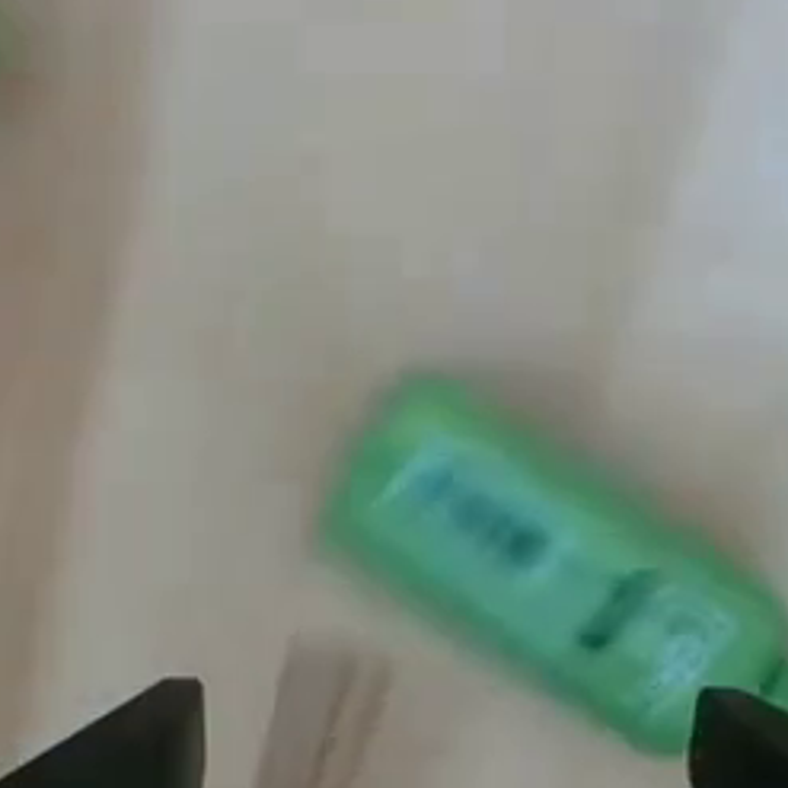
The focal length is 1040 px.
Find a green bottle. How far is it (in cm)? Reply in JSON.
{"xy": [489, 527], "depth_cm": 17.3}
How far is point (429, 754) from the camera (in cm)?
21.4
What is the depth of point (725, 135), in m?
0.174
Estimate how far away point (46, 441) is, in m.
0.211
